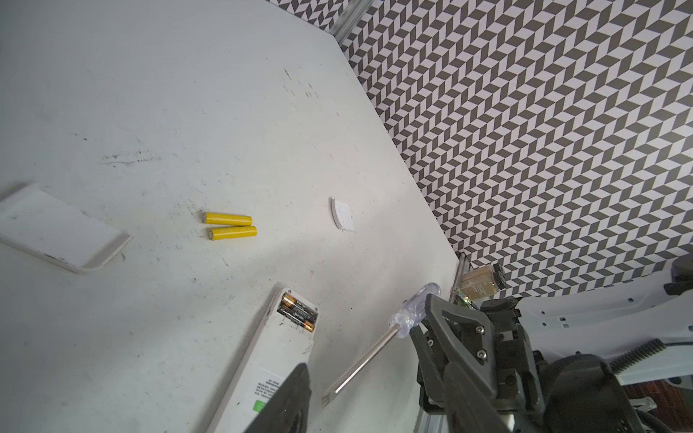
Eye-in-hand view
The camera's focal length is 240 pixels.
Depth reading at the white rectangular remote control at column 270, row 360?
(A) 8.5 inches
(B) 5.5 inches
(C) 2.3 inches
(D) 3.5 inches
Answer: (A)
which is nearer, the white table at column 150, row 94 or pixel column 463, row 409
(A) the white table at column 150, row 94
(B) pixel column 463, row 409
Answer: (B)
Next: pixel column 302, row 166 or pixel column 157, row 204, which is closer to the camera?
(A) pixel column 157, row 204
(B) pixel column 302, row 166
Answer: (A)
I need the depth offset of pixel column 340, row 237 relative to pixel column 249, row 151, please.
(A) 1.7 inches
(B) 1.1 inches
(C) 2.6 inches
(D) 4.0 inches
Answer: (C)
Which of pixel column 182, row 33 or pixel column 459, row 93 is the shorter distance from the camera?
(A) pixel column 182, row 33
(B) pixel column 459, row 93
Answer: (A)
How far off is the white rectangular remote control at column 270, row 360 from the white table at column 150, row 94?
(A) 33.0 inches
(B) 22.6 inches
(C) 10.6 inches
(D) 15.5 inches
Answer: (C)
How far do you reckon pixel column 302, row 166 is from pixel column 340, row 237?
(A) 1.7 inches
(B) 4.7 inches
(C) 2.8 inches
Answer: (B)
